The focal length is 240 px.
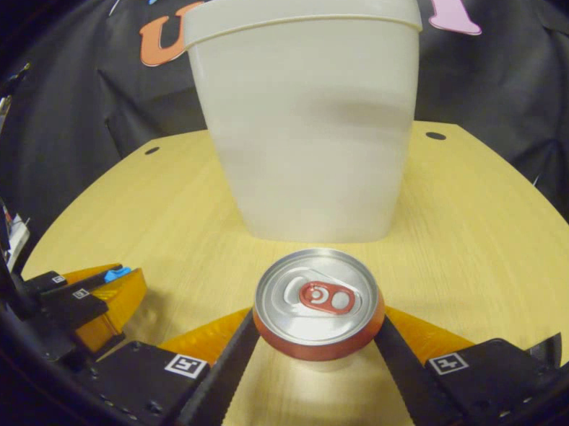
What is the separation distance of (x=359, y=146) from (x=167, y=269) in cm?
27.3

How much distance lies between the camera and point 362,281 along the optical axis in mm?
110

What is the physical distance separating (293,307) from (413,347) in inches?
2.56

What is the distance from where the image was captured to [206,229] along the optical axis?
311mm

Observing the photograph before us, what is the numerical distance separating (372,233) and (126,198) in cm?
50.8

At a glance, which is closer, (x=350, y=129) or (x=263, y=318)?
(x=263, y=318)

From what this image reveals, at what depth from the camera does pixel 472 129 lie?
20.23 inches

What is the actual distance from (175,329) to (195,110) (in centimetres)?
78.4

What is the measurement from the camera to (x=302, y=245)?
0.269m

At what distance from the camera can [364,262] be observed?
23.3cm

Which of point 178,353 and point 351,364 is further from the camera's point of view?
point 351,364

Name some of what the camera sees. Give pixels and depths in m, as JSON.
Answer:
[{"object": "red pop can", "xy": [318, 303], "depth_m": 0.104}, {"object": "pale bin", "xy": [306, 109], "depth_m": 0.162}]

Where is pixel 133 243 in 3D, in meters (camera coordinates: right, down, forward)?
(-0.246, 0.055, 0.312)

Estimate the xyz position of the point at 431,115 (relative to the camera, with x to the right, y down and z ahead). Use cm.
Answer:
(44.2, -34.6, 54.6)

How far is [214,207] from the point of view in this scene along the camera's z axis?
0.348 meters

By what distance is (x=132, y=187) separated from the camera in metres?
0.479

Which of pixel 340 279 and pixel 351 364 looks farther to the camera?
pixel 351 364

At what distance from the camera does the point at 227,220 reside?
32.1cm
